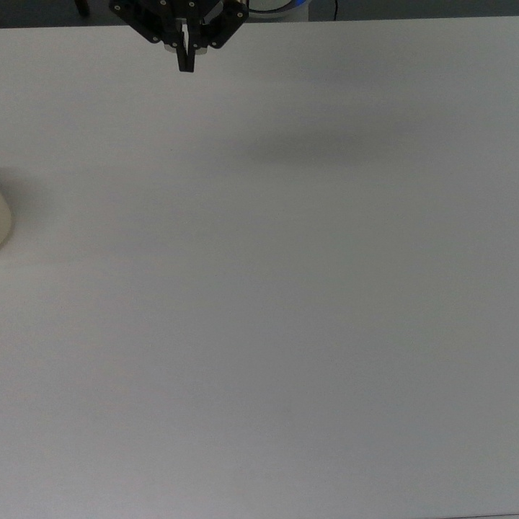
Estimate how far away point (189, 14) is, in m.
0.586
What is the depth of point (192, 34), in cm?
61.9
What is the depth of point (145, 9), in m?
0.613
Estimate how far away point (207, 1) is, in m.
0.582
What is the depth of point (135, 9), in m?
0.598
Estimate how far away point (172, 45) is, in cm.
62.9
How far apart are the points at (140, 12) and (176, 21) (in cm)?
3.4
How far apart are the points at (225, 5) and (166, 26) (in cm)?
5.9
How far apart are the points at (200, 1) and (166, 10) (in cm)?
3.2
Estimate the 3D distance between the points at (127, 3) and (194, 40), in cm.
6.9
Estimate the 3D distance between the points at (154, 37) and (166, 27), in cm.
2.5
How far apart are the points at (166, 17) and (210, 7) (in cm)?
4.2
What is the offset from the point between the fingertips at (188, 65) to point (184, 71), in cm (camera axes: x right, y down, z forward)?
-0.3, 0.8, -0.8
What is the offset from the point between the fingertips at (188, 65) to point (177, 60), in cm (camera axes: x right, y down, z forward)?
-0.8, 0.0, -1.6
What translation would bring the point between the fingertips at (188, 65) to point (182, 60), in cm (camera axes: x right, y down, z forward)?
-0.2, 0.2, -2.2
